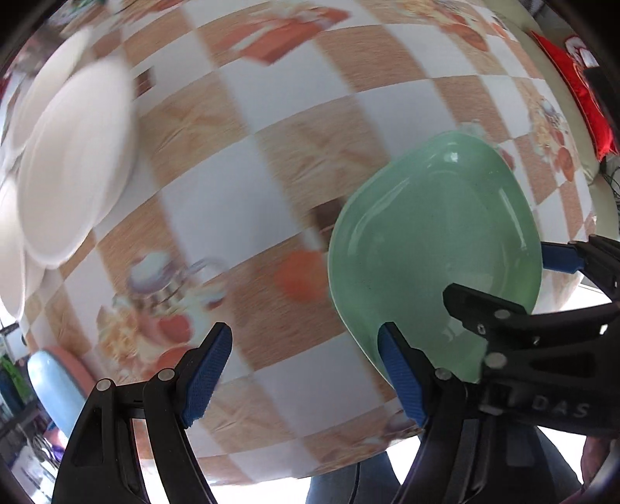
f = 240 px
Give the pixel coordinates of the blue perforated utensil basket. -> I can't find the blue perforated utensil basket in this picture.
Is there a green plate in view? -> Yes
